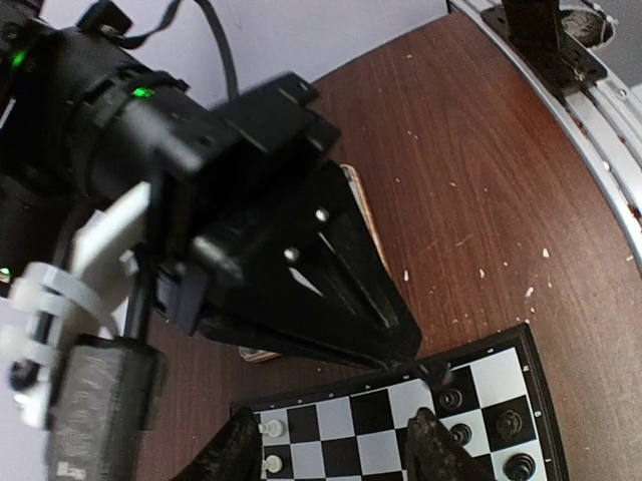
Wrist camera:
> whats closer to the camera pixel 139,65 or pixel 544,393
I'd say pixel 139,65.
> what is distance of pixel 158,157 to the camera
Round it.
It's about 0.07 metres away.
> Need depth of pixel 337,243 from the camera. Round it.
Around 0.12 metres.
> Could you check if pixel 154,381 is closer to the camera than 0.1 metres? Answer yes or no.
yes
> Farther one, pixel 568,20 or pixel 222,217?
Pixel 568,20, it's more distant.
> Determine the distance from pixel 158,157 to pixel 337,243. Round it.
I'd say 0.07 metres.
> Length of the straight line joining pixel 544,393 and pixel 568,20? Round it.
Somewhere around 0.41 metres.
